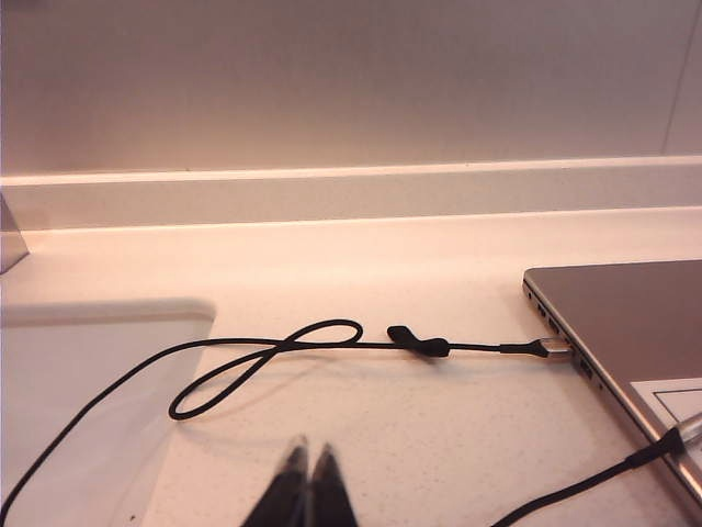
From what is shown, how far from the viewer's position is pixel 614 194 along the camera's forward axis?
0.53m

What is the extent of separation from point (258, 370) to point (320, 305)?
81 mm

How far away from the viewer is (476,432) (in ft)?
0.83

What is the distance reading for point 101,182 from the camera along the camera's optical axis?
0.49 m

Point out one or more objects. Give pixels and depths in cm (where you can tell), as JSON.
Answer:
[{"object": "thin black charging cable", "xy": [264, 357]}, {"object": "wide silver closed laptop", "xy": [636, 329], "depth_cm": 29.5}, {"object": "small black tie", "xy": [419, 343]}]

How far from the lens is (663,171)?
520 millimetres

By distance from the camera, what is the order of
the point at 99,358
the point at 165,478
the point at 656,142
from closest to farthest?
the point at 165,478
the point at 99,358
the point at 656,142

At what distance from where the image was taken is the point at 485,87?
1.581ft

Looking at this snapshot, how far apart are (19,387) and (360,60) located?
0.37 meters

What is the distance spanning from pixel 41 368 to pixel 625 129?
1.803 ft

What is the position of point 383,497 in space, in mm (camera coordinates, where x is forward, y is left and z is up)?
(219, -10, -102)

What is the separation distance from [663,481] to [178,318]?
0.30 m

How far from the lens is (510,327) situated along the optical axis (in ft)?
1.11

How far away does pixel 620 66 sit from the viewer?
481mm

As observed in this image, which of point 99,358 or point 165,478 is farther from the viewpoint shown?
point 99,358

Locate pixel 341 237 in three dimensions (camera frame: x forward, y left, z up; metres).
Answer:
(0.483, 0.018, 0.026)

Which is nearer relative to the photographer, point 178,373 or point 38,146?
point 178,373

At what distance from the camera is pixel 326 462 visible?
237 mm
